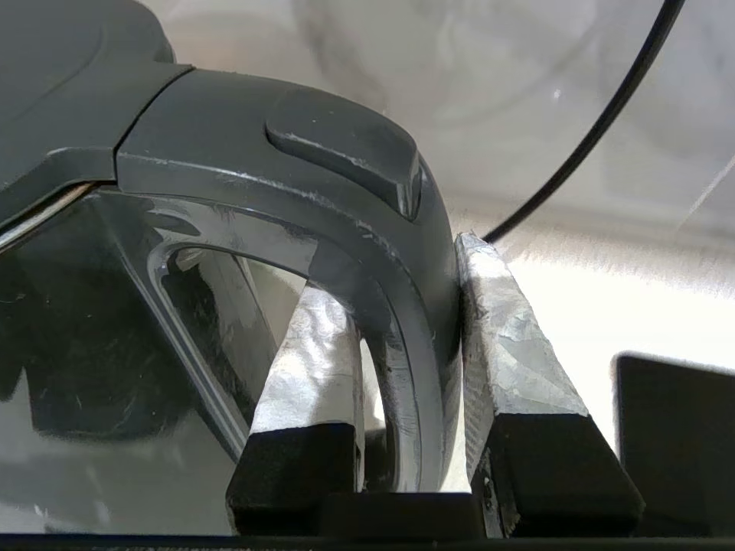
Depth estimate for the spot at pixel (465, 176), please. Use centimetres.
Roughly 29.4 centimetres
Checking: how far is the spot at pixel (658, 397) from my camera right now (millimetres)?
Roughly 299 millimetres
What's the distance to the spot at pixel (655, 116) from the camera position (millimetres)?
Roughly 238 millimetres
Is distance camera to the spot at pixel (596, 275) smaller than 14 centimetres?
No
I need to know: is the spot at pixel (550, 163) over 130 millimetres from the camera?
Yes
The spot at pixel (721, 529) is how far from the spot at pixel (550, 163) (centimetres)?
Roughly 21.5 centimetres
